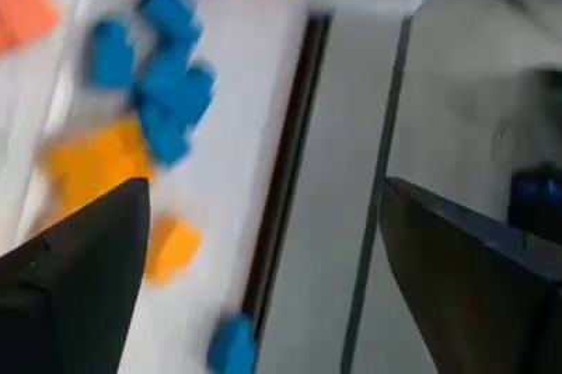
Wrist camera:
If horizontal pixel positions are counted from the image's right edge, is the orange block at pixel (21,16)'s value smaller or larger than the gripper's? Larger
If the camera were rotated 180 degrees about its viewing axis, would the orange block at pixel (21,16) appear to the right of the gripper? Yes
